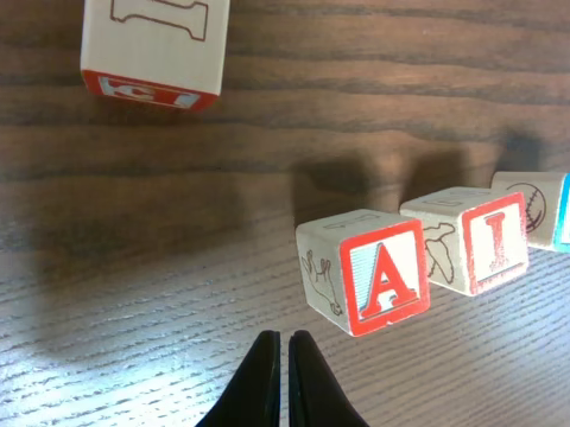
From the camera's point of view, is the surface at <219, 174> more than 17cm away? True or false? false
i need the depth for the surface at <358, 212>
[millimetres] About 135mm.
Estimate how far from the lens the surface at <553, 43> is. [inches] 6.8in.
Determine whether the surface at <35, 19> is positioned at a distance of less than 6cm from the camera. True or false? false
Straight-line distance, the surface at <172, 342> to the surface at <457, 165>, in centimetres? The distance is about 12.8cm.
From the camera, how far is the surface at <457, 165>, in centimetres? 15.8cm from the camera.
